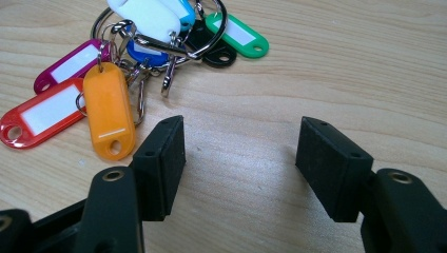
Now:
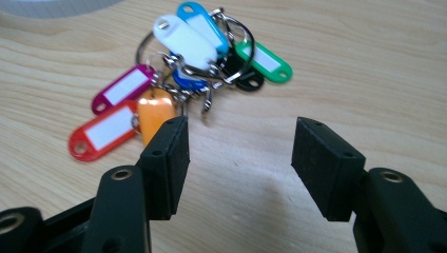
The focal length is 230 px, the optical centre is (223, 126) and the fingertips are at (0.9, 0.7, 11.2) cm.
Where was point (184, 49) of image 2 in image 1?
[142, 19]
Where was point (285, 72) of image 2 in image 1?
[260, 46]
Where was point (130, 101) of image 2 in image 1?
[78, 79]
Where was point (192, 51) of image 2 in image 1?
[152, 21]
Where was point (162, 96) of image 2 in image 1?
[113, 72]
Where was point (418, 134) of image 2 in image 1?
[409, 112]
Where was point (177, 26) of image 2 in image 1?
out of view
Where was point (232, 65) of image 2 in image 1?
[199, 39]
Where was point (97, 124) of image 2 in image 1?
[36, 106]
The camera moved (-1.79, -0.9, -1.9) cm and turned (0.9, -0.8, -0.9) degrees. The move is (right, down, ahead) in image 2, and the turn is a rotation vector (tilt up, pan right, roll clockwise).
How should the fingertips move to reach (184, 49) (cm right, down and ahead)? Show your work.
Match in image 1: (142, 19)
Lens distortion: small
Corrected for the turn = (142, 19) rotated by (-0.9, 0.8, 0.9) degrees = (148, 23)
Disparity in x = 148 − 184 = -36 px
Pixels from centre = 148 − 223 = -75 px
Depth = (focal length × move right − pixels from centre × move ahead) ÷ disparity = (230 × (-1.79) − (-75) × (-1.9)) ÷ (-36) = (-411.7 − 142.5) ÷ (-36) = -554.2 ÷ (-36) = 15.4 cm
Right of the camera = (x − centre x) × depth ÷ focal length = (184 − 223) × 15.4 ÷ 230 = -2.6 cm
Down from the camera = (y − centre y) × depth ÷ focal length = (49 − 126) × 15.4 ÷ 230 = -5.2 cm
Offset = (right, down, depth) − fingertips = (-2.6, -5.2, 15.4) − (0.9, 0.7, 11.2) = (-3.5, -5.9, 4.2) cm
Between the fingers? no
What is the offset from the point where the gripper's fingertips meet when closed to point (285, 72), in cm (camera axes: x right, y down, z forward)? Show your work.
Match in image 1: (260, 46)
Lens distortion: small
Corrected for the turn = (260, 46) rotated by (-0.9, 0.8, 0.9) degrees = (264, 50)
Disparity in y = 50 − 72 = -22 px
Pixels from centre = 50 − 126 = -76 px
Depth = (focal length × move down − pixels from centre × move ahead) ÷ disparity = (230 × (-0.9) − (-76) × (-1.9)) ÷ (-22) = (-207 − 144.4) ÷ (-22) = -351.4 ÷ (-22) = 16.0 cm
Right of the camera = (x − centre x) × depth ÷ focal length = (285 − 223) × 16.0 ÷ 230 = 4.3 cm
Down from the camera = (y − centre y) × depth ÷ focal length = (72 − 126) × 16.0 ÷ 230 = -3.8 cm
Offset = (right, down, depth) − fingertips = (4.3, -3.8, 16.0) − (0.9, 0.7, 11.2) = (3.4, -4.5, 4.8) cm
Between the fingers? no
